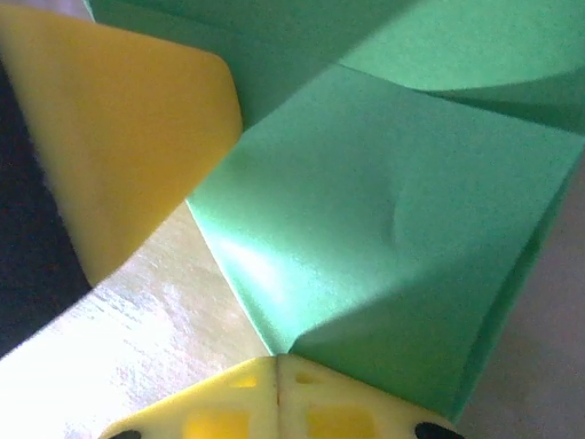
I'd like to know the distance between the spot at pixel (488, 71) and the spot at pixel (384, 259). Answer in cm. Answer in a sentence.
Taking depth into account, the spot at pixel (488, 71) and the spot at pixel (384, 259) are 3.2 centimetres apart.
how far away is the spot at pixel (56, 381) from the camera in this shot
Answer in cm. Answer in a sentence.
The depth of the spot at pixel (56, 381) is 15.4 centimetres.
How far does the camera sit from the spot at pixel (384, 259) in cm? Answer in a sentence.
In this image, the depth of the spot at pixel (384, 259) is roughly 7.4 centimetres.
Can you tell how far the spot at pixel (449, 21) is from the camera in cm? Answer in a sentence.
The depth of the spot at pixel (449, 21) is 6.1 centimetres.
